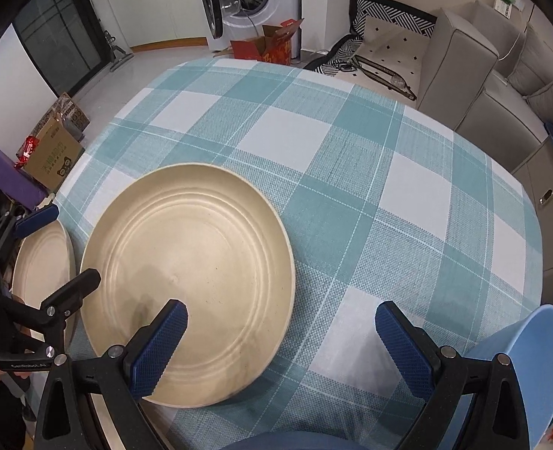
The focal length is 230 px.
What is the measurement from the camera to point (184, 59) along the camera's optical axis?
1.19 m

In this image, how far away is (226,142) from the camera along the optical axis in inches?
9.08

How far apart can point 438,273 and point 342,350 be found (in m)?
0.11

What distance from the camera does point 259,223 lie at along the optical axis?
0.18 m

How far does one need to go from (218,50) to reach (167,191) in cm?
146.7

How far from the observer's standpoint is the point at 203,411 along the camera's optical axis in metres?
0.13

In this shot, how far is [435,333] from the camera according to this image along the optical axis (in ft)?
0.48

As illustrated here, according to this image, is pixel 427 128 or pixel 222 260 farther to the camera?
pixel 427 128

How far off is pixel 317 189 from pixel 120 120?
0.33 meters

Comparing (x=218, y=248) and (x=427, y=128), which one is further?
(x=427, y=128)

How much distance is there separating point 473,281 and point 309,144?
21.8 centimetres

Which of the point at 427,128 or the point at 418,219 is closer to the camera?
the point at 418,219

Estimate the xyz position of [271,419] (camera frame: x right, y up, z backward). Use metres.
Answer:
(-0.005, -0.149, -0.131)

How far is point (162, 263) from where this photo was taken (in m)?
0.18

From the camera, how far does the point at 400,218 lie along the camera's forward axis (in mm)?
187

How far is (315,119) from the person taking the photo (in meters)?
0.24

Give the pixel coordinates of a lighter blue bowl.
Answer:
(525,377)

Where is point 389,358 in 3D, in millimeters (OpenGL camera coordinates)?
(90, -104, -143)
